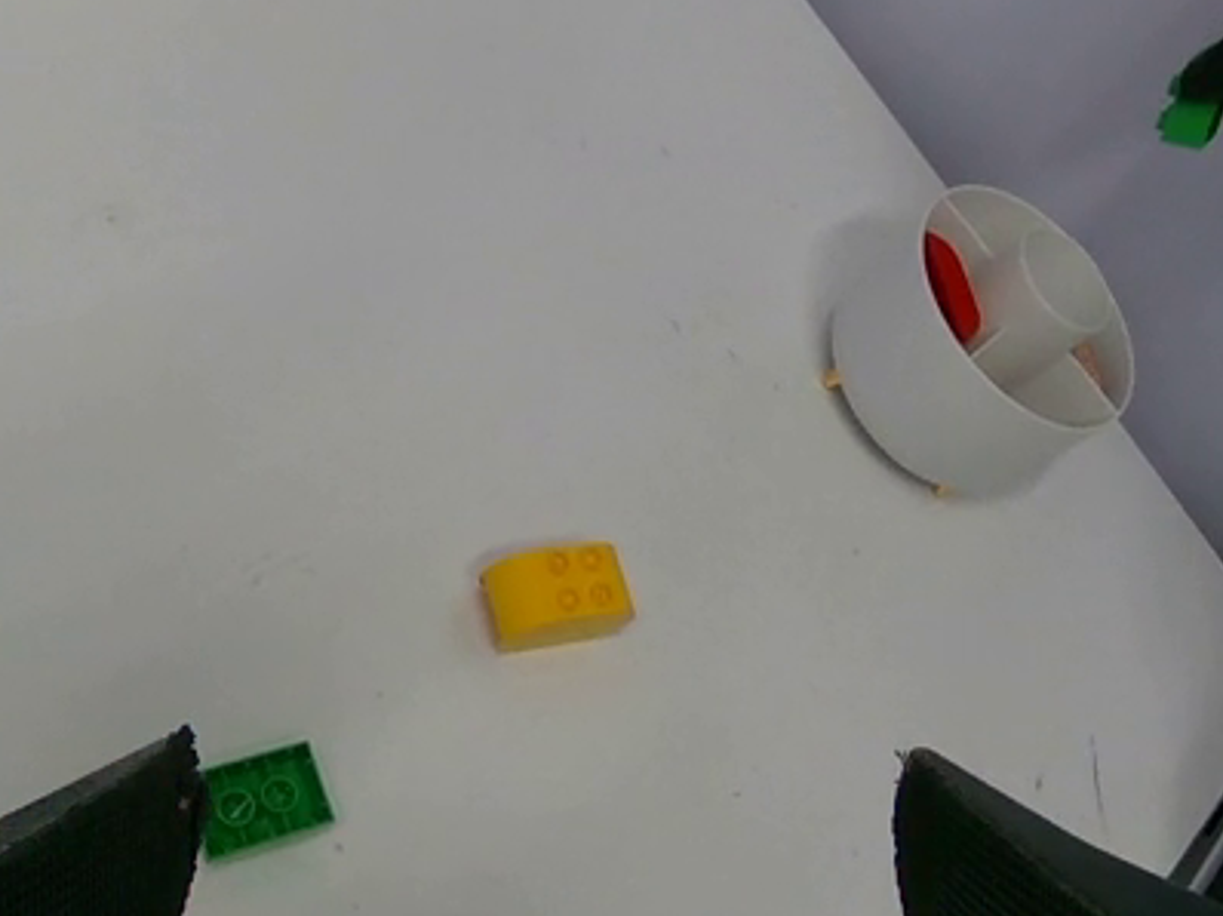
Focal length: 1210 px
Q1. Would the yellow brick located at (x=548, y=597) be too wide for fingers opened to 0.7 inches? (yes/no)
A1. Yes.

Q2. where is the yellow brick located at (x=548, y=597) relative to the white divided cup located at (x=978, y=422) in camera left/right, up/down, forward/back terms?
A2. Left: 8.3 inches, then down: 3.6 inches, then back: 4.5 inches.

